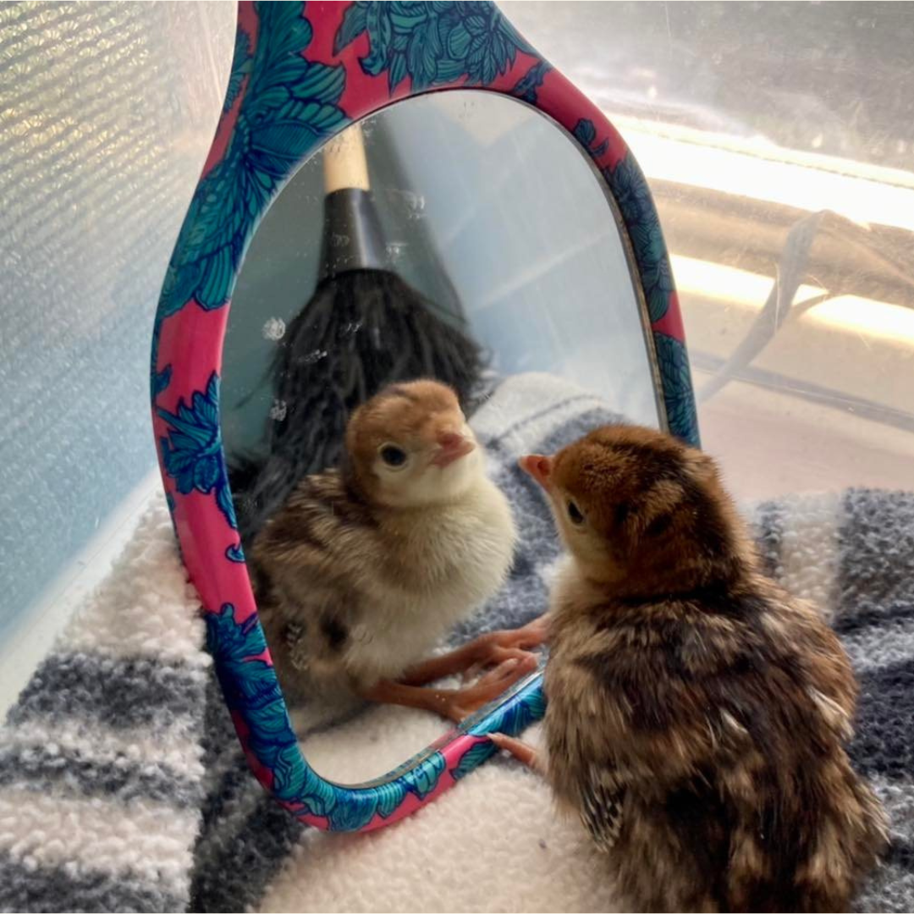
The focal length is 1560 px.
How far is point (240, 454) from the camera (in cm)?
27.9
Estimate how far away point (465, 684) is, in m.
0.346
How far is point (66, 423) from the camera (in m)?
0.357
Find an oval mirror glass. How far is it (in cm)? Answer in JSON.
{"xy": [330, 338], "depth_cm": 29.7}
